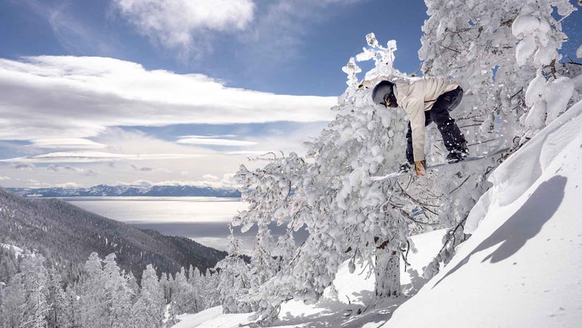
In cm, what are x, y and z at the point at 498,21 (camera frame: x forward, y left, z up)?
(554, -351, 241)

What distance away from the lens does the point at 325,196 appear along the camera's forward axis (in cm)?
647

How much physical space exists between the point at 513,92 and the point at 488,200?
283cm

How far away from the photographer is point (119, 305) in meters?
48.5

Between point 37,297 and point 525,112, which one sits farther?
point 37,297

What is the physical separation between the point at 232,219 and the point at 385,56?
5131 millimetres

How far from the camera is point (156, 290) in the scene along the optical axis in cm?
7200

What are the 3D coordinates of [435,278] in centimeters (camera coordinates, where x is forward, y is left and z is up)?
(398, -176, -139)

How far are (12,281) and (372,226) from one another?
79.4 m

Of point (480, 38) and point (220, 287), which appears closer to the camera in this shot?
point (480, 38)

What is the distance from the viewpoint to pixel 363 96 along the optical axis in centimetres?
641

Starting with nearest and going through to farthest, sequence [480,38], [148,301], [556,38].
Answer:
1. [556,38]
2. [480,38]
3. [148,301]

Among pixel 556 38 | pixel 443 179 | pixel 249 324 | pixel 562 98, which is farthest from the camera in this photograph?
pixel 249 324

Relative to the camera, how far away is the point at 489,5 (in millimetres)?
5539

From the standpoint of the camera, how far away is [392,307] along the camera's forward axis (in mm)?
6590

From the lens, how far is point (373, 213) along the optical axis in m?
5.79

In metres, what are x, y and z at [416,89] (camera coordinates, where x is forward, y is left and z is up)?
(4.89, -1.87, 1.11)

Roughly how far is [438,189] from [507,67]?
2.66 metres

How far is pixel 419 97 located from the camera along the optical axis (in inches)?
191

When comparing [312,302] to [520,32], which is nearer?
[520,32]

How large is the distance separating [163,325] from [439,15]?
7263 centimetres

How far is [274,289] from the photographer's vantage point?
706 cm

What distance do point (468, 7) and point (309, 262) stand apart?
554cm
